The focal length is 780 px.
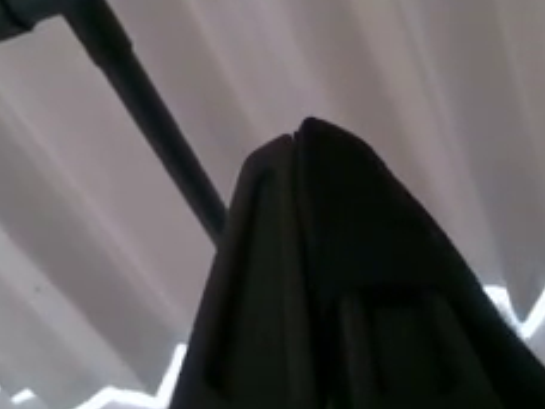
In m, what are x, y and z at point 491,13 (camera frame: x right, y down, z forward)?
(0.283, -0.249, 1.016)

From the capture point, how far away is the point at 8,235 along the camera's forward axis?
131.7 cm

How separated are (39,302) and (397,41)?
0.841m

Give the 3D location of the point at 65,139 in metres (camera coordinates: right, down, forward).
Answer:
(-0.316, -0.099, 1.169)

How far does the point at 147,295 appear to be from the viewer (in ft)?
4.807

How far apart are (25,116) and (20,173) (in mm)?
128

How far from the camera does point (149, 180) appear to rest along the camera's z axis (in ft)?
4.028

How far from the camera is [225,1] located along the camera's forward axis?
100.2 cm

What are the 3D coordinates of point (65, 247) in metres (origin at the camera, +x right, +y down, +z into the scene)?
(-0.364, 0.075, 1.354)

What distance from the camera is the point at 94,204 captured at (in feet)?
4.190

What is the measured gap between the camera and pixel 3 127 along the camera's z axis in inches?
45.69

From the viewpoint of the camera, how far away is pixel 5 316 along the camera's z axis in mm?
1497

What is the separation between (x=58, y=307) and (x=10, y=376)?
11.84 inches

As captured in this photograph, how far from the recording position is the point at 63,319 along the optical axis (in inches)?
59.08

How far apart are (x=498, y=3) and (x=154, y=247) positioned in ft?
2.270

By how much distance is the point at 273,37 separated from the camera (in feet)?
3.416
